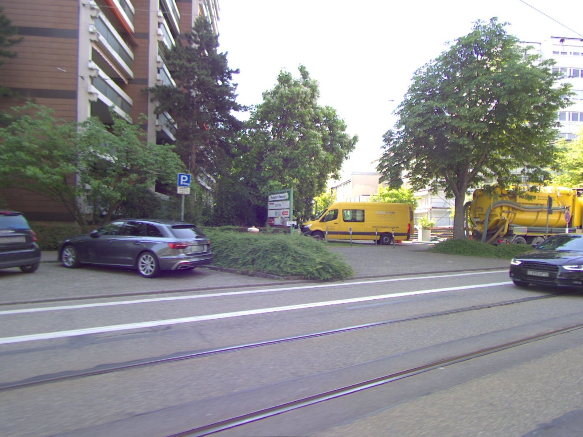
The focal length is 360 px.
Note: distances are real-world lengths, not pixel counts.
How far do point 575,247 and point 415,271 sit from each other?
4.19 meters

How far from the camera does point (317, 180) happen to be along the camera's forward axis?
27.5 metres

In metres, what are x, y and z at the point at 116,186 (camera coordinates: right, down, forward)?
(-6.79, -1.18, 13.73)

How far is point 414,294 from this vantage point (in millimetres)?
7874

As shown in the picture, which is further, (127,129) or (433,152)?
(433,152)

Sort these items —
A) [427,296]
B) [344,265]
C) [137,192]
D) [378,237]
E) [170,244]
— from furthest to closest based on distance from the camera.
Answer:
[378,237] → [137,192] → [344,265] → [170,244] → [427,296]

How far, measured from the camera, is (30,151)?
1268cm

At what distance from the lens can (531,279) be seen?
9882 millimetres

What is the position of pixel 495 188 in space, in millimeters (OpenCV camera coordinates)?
(11088, -1583, 19849)

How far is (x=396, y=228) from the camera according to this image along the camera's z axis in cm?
2283

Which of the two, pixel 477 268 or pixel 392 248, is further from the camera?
pixel 392 248

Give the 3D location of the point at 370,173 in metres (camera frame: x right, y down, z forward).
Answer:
(11.74, -6.46, 53.63)

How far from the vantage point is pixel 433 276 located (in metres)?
10.6

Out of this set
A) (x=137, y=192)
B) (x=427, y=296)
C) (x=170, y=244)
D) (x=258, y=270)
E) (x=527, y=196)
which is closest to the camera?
(x=427, y=296)

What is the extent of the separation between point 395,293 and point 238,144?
57.0ft

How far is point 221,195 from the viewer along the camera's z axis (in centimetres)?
2324

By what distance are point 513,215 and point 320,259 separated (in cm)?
1494

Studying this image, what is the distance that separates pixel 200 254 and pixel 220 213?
14.2m

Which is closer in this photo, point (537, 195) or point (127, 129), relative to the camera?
point (127, 129)

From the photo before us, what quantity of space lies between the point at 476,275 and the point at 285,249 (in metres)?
5.96

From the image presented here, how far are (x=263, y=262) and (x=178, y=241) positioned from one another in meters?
2.37

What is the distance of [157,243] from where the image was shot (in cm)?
873

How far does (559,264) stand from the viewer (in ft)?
29.4
